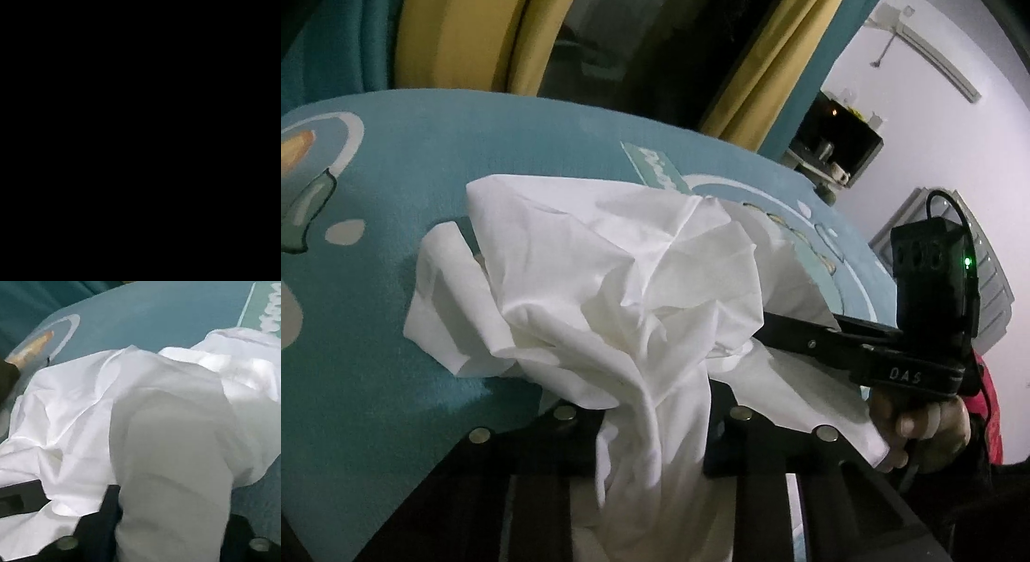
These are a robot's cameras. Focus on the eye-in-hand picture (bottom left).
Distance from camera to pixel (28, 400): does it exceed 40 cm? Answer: No
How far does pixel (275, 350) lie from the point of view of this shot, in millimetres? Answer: It's roughly 152 mm from the lens.
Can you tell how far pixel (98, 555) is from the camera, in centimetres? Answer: The camera is 7.1 cm from pixel (98, 555).
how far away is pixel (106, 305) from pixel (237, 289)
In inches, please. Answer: Roughly 10.2 in.
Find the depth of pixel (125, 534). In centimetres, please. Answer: Approximately 8.2 cm.
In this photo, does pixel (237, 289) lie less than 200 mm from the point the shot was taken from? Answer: No
